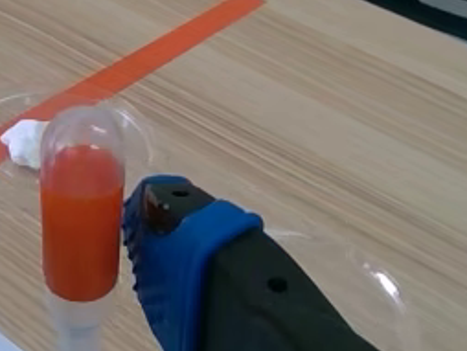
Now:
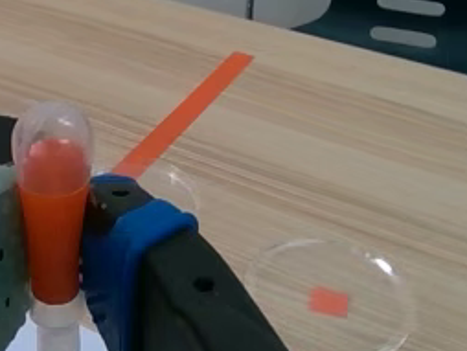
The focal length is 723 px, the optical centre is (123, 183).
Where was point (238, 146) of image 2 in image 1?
[222, 98]
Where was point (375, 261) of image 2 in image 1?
[376, 276]
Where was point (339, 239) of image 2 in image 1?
[331, 238]
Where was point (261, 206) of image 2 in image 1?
[236, 177]
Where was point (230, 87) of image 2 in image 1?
[229, 29]
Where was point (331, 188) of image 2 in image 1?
[333, 171]
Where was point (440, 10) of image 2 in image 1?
out of view
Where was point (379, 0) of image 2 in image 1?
out of view
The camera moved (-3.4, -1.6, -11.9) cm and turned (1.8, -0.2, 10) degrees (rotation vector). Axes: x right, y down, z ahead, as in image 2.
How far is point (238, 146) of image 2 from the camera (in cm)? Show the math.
Same point in image 1: (222, 98)
Lens distortion: small
With the camera's turn undone = (222, 98) rotated by (-1.8, 0.2, -10) degrees = (210, 105)
Shift in y = 105 − 146 = -41 px
Pixels from centre = 105 − 183 = -78 px
Depth = (focal length × move down − pixels from centre × move ahead) / shift = (723 × (-1.6) − (-78) × (-11.9)) / (-41) = (-1156.8 − 928.2) / (-41) = -2085 / (-41) = 50.9 cm
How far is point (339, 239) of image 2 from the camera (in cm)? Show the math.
Same point in image 1: (331, 238)
Lens distortion: small
With the camera's turn undone = (331, 238) rotated by (-1.8, 0.2, -10) degrees = (343, 224)
Shift in y = 224 − 239 = -15 px
Pixels from centre = 224 − 183 = 41 px
Depth = (focal length × move down − pixels from centre × move ahead) / shift = (723 × (-1.6) − 41 × (-11.9)) / (-15) = (-1156.8 − (-487.9)) / (-15) = -668.9 / (-15) = 44.6 cm
